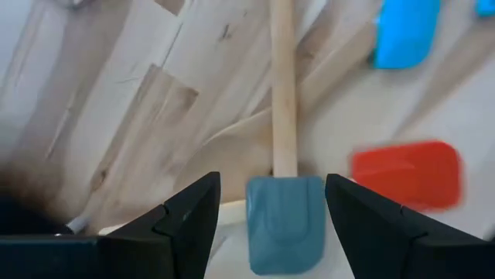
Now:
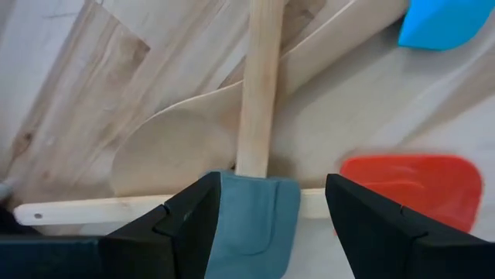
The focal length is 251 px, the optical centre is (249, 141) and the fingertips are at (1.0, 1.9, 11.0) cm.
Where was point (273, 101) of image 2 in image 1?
[295, 118]
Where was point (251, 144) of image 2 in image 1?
[283, 152]
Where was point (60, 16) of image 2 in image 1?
[129, 80]
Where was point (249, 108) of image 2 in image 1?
[278, 125]
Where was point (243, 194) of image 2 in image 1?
[280, 191]
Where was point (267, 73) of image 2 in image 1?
[288, 98]
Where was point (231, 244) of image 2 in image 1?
[274, 234]
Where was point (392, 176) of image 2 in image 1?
[390, 162]
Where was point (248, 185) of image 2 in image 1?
[284, 184]
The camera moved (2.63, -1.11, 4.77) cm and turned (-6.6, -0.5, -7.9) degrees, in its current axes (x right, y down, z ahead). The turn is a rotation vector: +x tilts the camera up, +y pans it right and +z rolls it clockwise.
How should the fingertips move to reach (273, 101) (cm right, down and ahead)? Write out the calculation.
In image 1: (295, 118)
Lens distortion: small
Corrected for the turn = (295, 118) rotated by (6.6, 0.5, 7.9) degrees = (303, 95)
Disparity in x = 303 - 273 = 30 px
Pixels from centre = 303 - 249 = 54 px
Depth = (focal length * move right - pixels from centre * move ahead) / disparity = (251 * 2.63 - 54 * 4.77) / 30 = (660.13 - 257.58) / 30 = 402.55 / 30 = 13.4 cm
Right of the camera = (x - centre x) * depth / focal length = (273 - 249) * 13.4 / 251 = 1.3 cm
Down from the camera = (y - centre y) * depth / focal length = (101 - 141) * 13.4 / 251 = -2.1 cm
Offset = (right, down, depth) - fingertips = (1.3, -2.1, 13.4) - (1.0, 1.9, 11.0) = (0.3, -4.0, 2.4) cm
Would the fingertips close on that exact spot? no
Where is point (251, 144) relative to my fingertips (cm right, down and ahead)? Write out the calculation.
In image 1: (283, 152)
Lens distortion: small
Corrected for the turn = (283, 152) rotated by (6.6, 0.5, 7.9) degrees = (285, 128)
Disparity in x = 285 - 251 = 34 px
Pixels from centre = 285 - 249 = 36 px
Depth = (focal length * move right - pixels from centre * move ahead) / disparity = (251 * 2.63 - 36 * 4.77) / 34 = (660.13 - 171.72) / 34 = 488.41 / 34 = 14.4 cm
Right of the camera = (x - centre x) * depth / focal length = (251 - 249) * 14.4 / 251 = 0.1 cm
Down from the camera = (y - centre y) * depth / focal length = (144 - 141) * 14.4 / 251 = 0.2 cm
Offset = (right, down, depth) - fingertips = (0.1, 0.2, 14.4) - (1.0, 1.9, 11.0) = (-0.9, -1.7, 3.4) cm
Would the fingertips close on that exact spot? no
